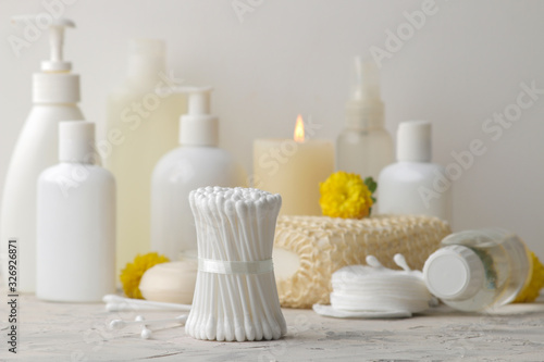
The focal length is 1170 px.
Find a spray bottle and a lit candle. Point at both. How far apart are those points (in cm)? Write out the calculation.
Spray bottle: pixel (365, 126), depth ≈ 81.1 cm
Lit candle: pixel (294, 170), depth ≈ 77.7 cm
Difference across the image ≈ 5.8 cm
Depth difference = 81.1 − 77.7 = 3.4 cm
Distance = √(difference across the image² + depth difference²) = √(5.8² + 3.4²) = 6.7 cm
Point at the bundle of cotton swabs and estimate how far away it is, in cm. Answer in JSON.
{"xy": [235, 265], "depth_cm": 61.0}
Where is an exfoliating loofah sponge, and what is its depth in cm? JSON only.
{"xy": [346, 250], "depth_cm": 70.2}
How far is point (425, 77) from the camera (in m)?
0.844
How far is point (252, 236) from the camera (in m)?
0.610
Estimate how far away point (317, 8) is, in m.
0.847
